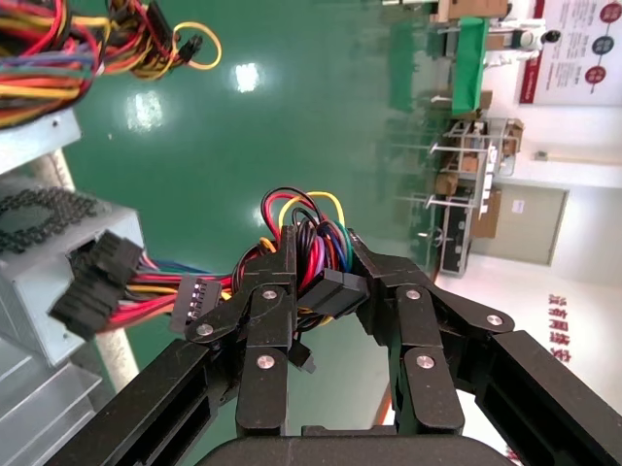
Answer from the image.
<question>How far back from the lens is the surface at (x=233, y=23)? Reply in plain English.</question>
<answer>In this image, the depth of the surface at (x=233, y=23) is roughly 2.02 metres.</answer>
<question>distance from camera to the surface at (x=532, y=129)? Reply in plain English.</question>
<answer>In this image, the depth of the surface at (x=532, y=129) is roughly 8.41 metres.</answer>
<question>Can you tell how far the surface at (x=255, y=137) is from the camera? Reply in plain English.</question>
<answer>The distance from the camera to the surface at (x=255, y=137) comes out to 2.33 metres.</answer>
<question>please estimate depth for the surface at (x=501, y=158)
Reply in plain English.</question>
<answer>Seen from the camera, the surface at (x=501, y=158) lies at a depth of 7.93 metres.</answer>
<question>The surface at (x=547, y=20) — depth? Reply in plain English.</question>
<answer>The camera sees the surface at (x=547, y=20) at a depth of 7.54 metres.</answer>
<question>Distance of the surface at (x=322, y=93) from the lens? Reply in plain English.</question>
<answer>The camera depth at the surface at (x=322, y=93) is 3.04 metres.</answer>
